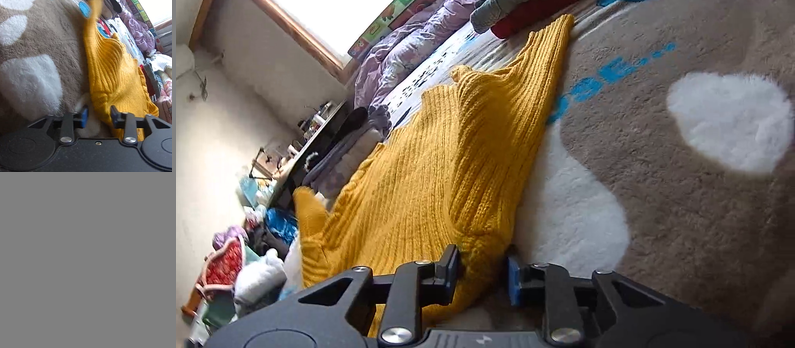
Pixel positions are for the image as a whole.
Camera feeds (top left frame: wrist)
Input: I need to know which of the surface at (39, 86) and the yellow knit sweater at (112, 70) is farther from the camera.
Options: the yellow knit sweater at (112, 70) | the surface at (39, 86)
Output: the yellow knit sweater at (112, 70)
Input: I need to know which of the surface at (88, 28) and the surface at (44, 22) is farther from the camera.
Options: the surface at (88, 28) | the surface at (44, 22)
Output: the surface at (88, 28)
Input: I need to know which of the surface at (29, 43) and the surface at (88, 127) is farther from the camera.
Options: the surface at (88, 127) | the surface at (29, 43)
Output: the surface at (88, 127)
Input: I need to know which of the surface at (67, 164) and the brown plush blanket at (39, 37) is farther from the camera.
Options: the brown plush blanket at (39, 37) | the surface at (67, 164)
Output: the brown plush blanket at (39, 37)
